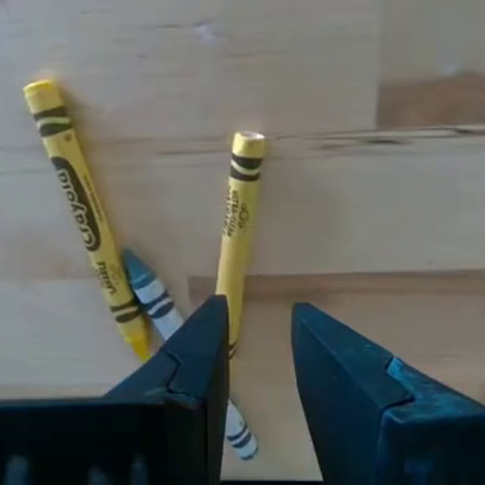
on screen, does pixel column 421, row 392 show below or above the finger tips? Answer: Below.
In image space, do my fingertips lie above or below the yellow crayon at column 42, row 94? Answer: Below.
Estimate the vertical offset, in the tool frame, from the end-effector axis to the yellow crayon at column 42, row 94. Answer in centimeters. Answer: Up: 5.2 cm.
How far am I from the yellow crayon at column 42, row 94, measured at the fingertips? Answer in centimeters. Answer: ~8.4 cm.
